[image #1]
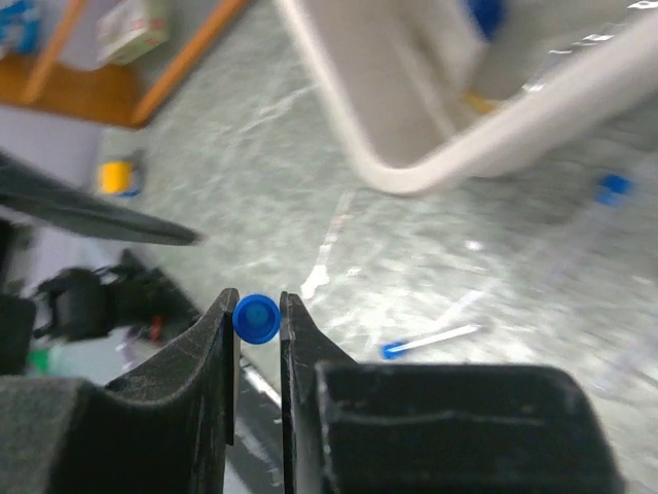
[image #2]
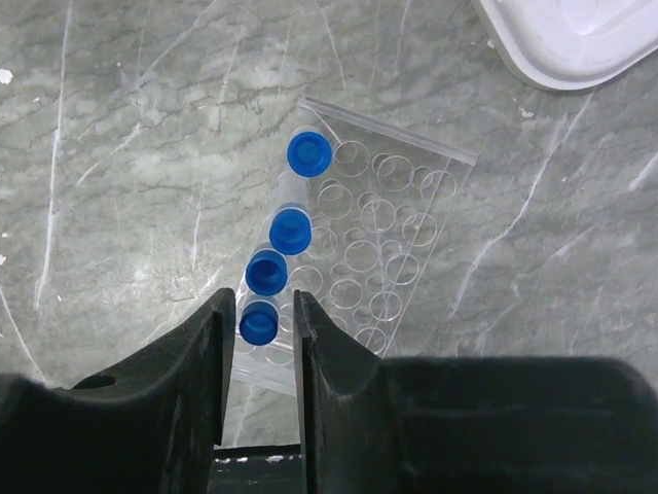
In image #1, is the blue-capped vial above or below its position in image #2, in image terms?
below
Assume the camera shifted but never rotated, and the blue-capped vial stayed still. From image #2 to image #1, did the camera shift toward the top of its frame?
yes
